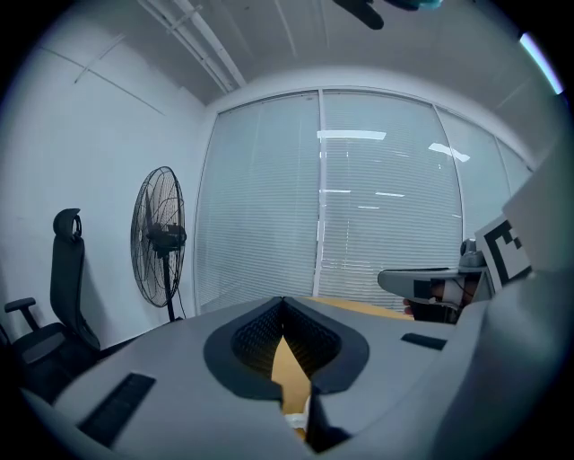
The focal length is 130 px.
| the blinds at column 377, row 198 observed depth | 776mm. |
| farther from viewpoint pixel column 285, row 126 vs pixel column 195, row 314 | Pixel column 195, row 314. |
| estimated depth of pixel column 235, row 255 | 1020mm. |
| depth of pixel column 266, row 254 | 951mm. |
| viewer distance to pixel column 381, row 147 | 767mm. |
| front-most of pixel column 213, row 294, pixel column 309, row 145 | Pixel column 309, row 145. |
